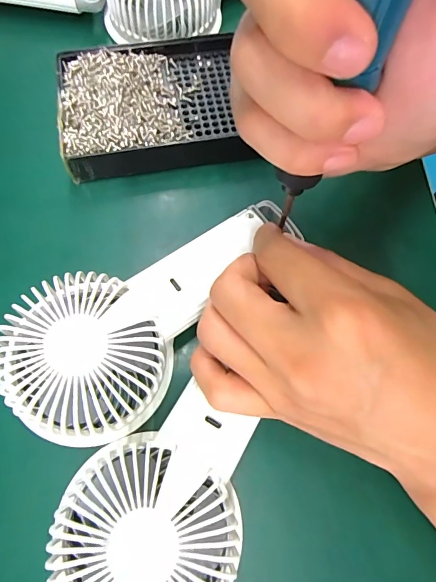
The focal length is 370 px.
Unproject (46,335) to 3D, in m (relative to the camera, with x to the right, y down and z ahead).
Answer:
(-0.081, 0.021, 0.173)

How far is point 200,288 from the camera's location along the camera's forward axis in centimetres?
19.9

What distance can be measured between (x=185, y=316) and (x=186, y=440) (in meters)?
0.062

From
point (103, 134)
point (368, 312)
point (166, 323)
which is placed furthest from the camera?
point (103, 134)

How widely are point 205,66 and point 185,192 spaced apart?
9.8 cm

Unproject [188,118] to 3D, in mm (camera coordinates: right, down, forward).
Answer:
(-20, -116, 256)

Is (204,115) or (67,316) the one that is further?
(204,115)

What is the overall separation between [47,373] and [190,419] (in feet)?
0.229

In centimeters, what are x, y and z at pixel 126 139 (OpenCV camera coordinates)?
(-5.9, -9.6, 23.9)

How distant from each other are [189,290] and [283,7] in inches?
5.01

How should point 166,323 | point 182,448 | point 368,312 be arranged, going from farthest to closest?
point 166,323 → point 182,448 → point 368,312

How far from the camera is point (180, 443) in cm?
16.9

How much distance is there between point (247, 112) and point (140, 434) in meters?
0.163

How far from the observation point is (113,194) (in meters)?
0.251

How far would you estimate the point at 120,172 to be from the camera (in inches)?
9.82

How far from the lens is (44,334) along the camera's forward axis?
172 millimetres

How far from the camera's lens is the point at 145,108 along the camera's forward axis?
9.91 inches

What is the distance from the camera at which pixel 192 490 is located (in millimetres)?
158

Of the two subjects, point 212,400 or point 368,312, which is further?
point 212,400

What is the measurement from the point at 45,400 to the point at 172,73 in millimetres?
233

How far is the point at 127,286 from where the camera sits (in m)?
0.192

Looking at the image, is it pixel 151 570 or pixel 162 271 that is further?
pixel 162 271

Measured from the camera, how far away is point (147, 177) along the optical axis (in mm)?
257
